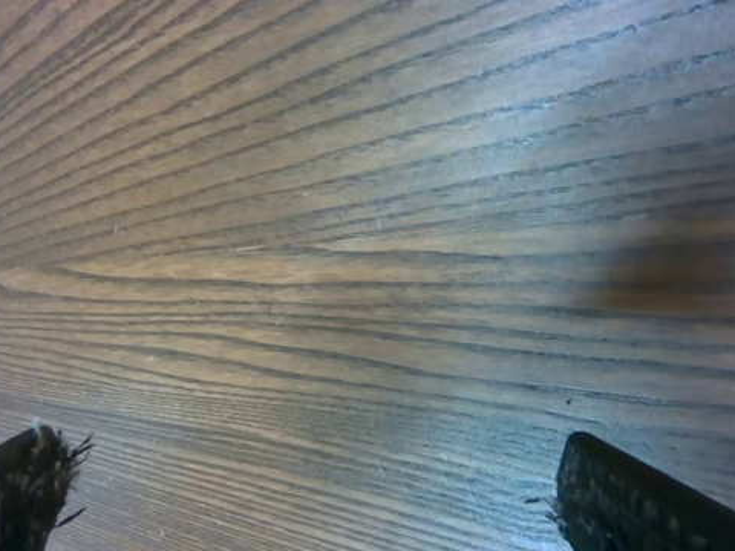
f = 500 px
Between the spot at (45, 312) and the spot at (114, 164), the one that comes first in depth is the spot at (114, 164).
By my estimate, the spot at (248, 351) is 0.179 m from the camera.
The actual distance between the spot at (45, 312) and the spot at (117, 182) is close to 0.091 m.
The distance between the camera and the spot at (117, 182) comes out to 0.189 m.
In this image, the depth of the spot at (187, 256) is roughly 0.182 m.
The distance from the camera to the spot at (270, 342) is 0.174 m.
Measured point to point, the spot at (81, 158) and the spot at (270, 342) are 0.113 m apart.
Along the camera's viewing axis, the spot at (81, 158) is 0.195 m out.
